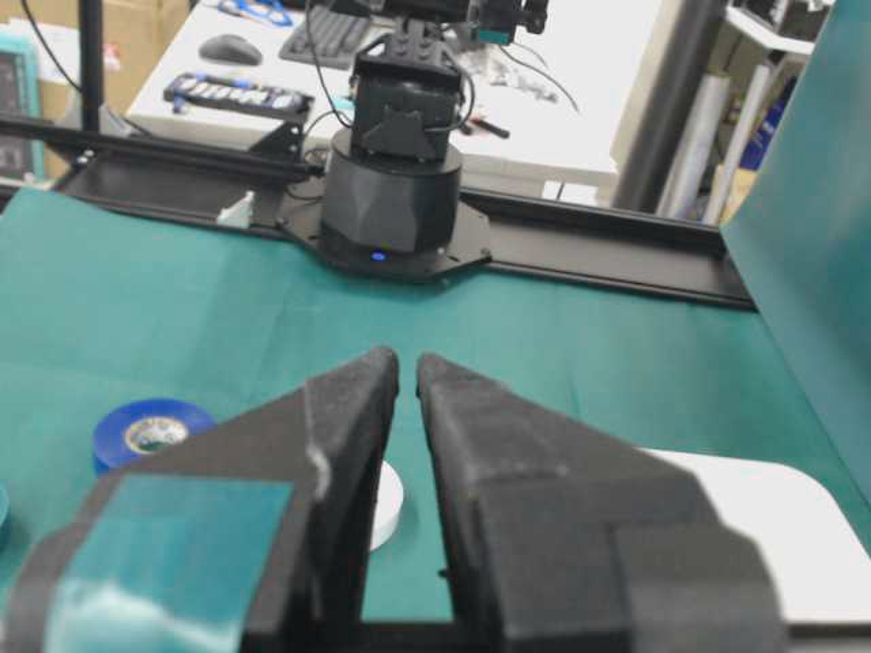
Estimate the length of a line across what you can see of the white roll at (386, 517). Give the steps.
Real size ≈ 4.7 cm
Endpoints: (382, 545), (394, 471)
Size in pixels = √((394 − 382)² + (545 − 471)²) = 75 px
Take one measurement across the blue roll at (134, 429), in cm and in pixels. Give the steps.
Real size ≈ 7.0 cm
Endpoints: (92, 447), (195, 405)
Size in pixels = √((195 − 92)² + (447 − 405)²) = 111 px
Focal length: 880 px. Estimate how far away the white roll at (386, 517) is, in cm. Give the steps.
Depth = focal length × real size ÷ size in pixels = 880 × 4.7 ÷ 75 = 55.1 cm
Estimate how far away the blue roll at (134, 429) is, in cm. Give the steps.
Depth = focal length × real size ÷ size in pixels = 880 × 7.0 ÷ 111 = 55.5 cm
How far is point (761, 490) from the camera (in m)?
0.583
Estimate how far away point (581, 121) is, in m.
1.350
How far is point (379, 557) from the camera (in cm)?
50.6
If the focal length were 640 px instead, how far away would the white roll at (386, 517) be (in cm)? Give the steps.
Depth = focal length × real size ÷ size in pixels = 640 × 4.7 ÷ 75 = 40.1 cm
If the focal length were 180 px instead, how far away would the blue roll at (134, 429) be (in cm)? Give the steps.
Depth = focal length × real size ÷ size in pixels = 180 × 7.0 ÷ 111 = 11.4 cm
